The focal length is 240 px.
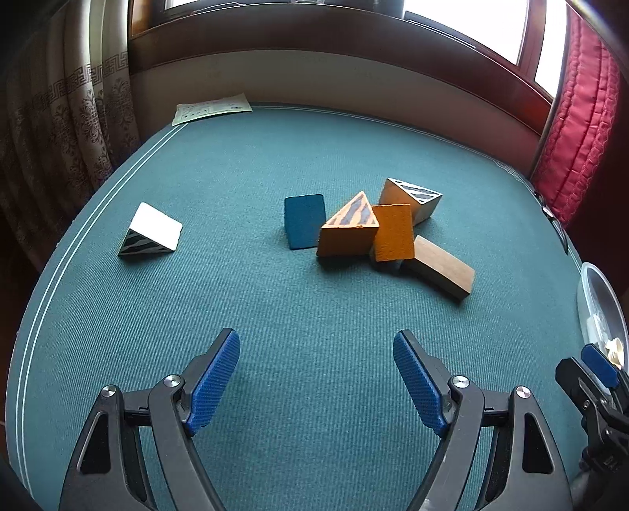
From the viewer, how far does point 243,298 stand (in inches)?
5.89

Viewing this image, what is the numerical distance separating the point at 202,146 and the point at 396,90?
1.282 ft

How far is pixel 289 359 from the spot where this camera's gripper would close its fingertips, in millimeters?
23

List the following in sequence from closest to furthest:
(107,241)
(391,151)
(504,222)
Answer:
(107,241)
(504,222)
(391,151)

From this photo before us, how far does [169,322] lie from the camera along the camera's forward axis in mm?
132

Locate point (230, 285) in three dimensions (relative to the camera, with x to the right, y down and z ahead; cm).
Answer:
(-5.6, 1.3, 15.4)

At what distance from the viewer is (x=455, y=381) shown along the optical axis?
0.223ft

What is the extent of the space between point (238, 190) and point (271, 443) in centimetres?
20.6

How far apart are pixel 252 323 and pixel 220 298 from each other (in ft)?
0.093

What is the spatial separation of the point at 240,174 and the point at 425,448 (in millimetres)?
280

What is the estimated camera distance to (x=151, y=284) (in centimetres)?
14.5

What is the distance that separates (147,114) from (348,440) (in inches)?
28.00

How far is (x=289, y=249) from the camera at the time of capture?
0.178 meters

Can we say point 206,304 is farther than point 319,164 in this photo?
No

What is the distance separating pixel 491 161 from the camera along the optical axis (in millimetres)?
390

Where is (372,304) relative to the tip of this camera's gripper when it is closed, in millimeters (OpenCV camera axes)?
(39, -9, 27)

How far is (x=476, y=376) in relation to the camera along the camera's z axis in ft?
0.422

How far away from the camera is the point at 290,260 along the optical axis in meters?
0.172

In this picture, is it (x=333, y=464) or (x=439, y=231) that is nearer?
(x=333, y=464)

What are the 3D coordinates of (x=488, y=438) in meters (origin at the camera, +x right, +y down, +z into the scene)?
(0.118, 0.117, 0.100)

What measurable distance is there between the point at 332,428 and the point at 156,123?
681 millimetres

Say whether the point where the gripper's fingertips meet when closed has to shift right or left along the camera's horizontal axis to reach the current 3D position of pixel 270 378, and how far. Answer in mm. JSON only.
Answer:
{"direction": "left", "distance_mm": 24}

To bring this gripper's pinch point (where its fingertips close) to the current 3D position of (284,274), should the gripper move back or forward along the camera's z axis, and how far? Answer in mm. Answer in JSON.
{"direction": "forward", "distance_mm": 34}

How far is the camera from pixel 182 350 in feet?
0.403

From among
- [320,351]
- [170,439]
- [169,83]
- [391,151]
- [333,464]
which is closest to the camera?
[170,439]

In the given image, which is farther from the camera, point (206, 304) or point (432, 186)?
point (432, 186)

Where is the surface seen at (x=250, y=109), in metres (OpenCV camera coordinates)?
(-0.116, -0.284, 0.361)
